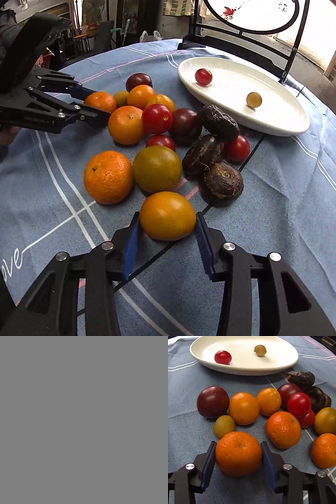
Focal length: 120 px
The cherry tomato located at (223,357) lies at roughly 7.3 inches from the camera.
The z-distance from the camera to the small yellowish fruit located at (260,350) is 9.2 inches.
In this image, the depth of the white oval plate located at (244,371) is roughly 6.7 inches.
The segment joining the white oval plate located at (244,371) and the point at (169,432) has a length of 5.5 inches.
